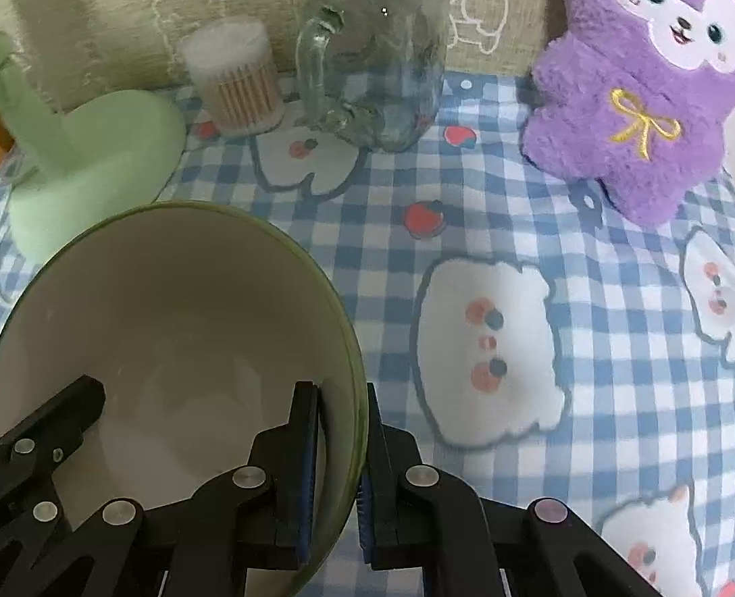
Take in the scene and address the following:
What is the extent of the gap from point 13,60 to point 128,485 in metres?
0.252

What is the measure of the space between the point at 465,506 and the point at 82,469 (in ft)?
0.466

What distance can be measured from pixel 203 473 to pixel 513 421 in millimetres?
140

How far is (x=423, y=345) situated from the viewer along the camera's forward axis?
0.204m

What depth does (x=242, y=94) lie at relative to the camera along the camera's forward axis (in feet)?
0.774

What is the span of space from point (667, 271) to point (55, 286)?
0.317 m

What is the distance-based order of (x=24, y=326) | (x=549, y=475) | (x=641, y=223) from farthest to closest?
1. (x=641, y=223)
2. (x=549, y=475)
3. (x=24, y=326)

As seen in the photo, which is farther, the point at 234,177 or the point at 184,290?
the point at 234,177

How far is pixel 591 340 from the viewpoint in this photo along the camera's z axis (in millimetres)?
200

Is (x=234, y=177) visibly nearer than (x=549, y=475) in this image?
No

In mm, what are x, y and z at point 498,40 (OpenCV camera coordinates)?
(101, -189, 256)

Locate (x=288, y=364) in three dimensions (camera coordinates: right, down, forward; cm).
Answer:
(-2.6, 2.2, 13.6)

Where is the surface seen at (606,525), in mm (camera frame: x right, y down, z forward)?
(123, 113, 161)

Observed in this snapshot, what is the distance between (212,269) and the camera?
134 mm

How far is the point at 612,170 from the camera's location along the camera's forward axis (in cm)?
20.9

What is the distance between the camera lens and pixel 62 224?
0.230 metres

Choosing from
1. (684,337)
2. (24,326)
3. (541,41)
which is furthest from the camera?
(541,41)

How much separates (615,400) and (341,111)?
0.223m

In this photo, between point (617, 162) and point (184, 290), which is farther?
point (617, 162)

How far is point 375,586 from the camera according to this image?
157mm

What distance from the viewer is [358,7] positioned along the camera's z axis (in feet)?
0.531

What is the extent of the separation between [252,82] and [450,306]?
0.182m

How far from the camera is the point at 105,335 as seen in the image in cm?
13.6
